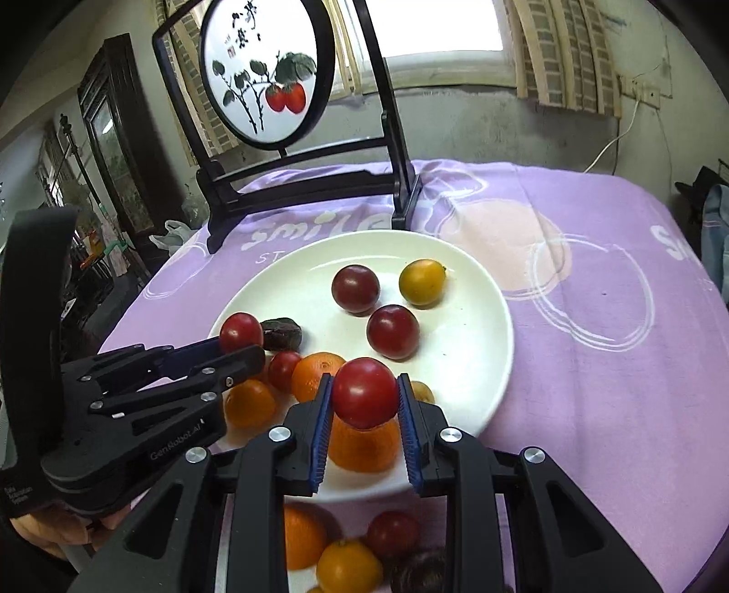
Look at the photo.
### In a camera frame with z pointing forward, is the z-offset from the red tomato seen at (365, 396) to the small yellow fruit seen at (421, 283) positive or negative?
Positive

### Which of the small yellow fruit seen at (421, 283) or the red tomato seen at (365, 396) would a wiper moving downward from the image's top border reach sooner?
The small yellow fruit

